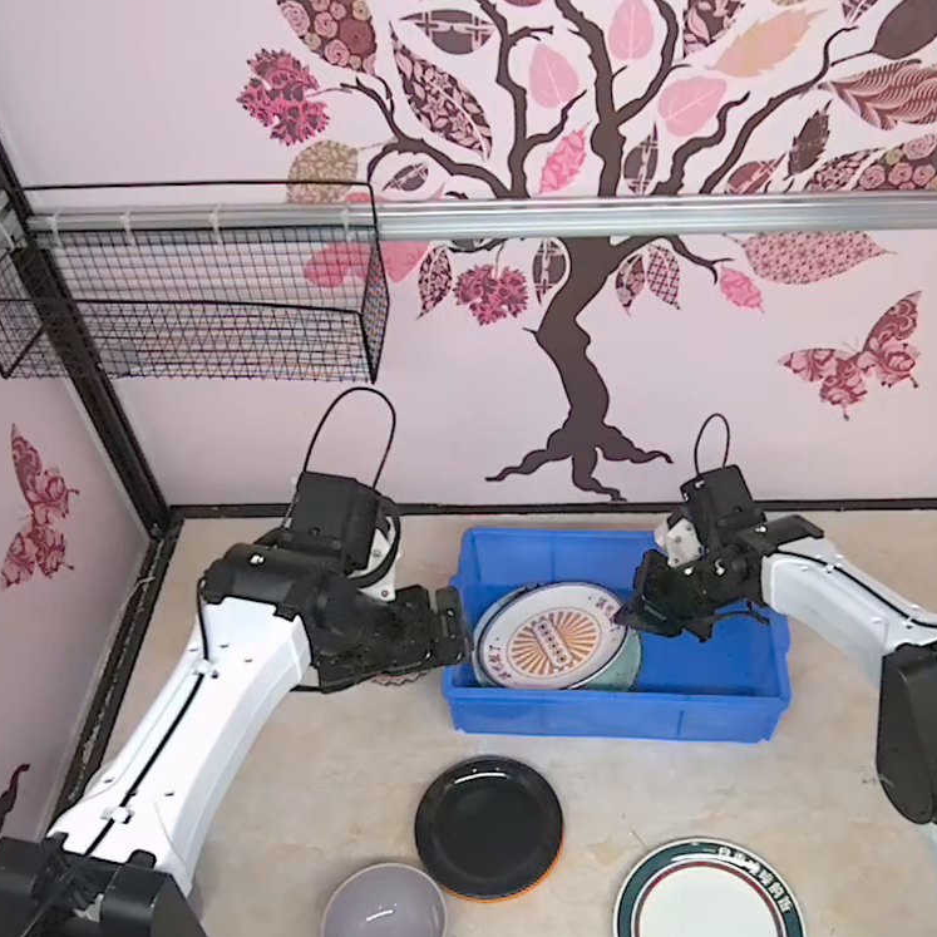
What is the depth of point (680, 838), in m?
0.93
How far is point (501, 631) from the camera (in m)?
1.06
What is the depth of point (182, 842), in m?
0.47
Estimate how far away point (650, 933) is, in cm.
87.1
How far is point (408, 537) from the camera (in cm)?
120.6
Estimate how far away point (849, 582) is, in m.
0.72
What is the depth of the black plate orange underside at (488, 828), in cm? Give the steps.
Physical span ≈ 15.6 cm
Edge pixels: (434, 773), (543, 882)
Span in the image = sqrt((543 - 434)^2 + (882 - 773)^2) = 154 px
Focal length ≈ 910 px
Distance = focal length * physical span / span in the image = 910 * 15.6 / 154 = 92.2 cm
